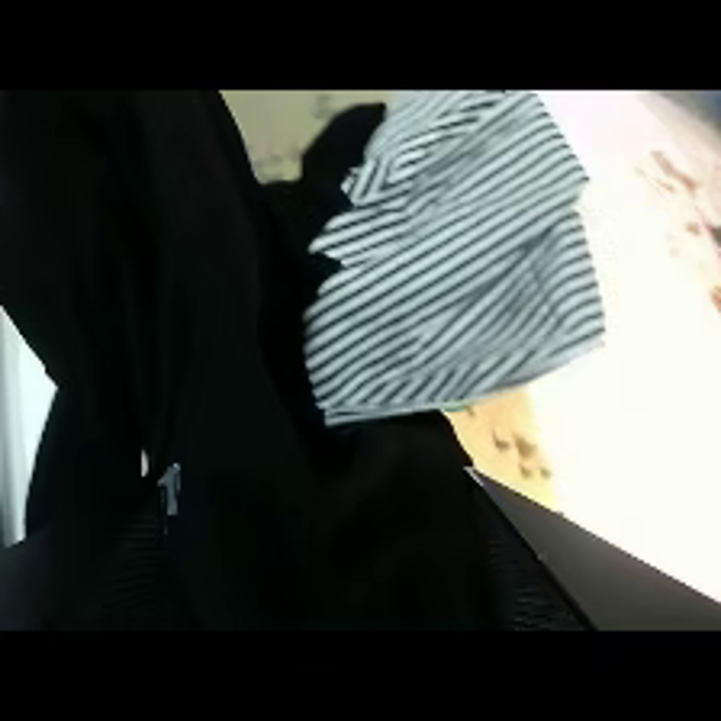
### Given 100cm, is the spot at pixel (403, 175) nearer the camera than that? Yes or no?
yes

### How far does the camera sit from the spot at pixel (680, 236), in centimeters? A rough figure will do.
Roughly 45cm.

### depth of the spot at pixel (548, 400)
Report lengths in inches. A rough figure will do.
That's 17in.

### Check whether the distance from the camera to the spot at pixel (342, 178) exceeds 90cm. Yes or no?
no

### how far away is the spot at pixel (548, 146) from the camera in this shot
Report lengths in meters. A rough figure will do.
0.46m from the camera.

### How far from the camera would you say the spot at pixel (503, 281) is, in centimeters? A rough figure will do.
It's 44cm away.

